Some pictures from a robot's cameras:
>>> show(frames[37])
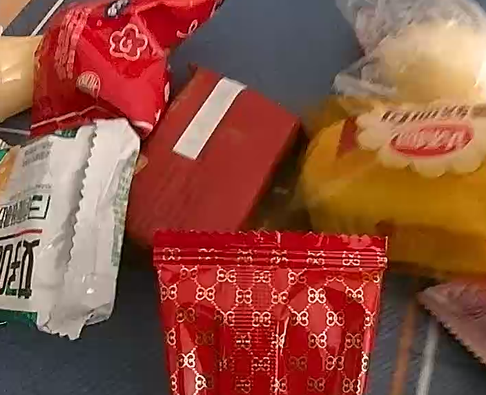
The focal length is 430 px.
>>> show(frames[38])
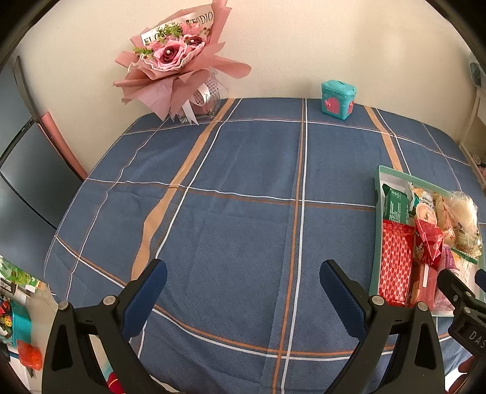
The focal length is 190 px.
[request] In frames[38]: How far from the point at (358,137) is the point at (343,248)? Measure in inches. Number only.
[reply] 10.6
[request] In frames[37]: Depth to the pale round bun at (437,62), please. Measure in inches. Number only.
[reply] 5.2
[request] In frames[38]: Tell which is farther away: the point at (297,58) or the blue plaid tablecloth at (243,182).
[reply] point at (297,58)
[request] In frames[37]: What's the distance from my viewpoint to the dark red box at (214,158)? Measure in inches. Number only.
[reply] 5.1
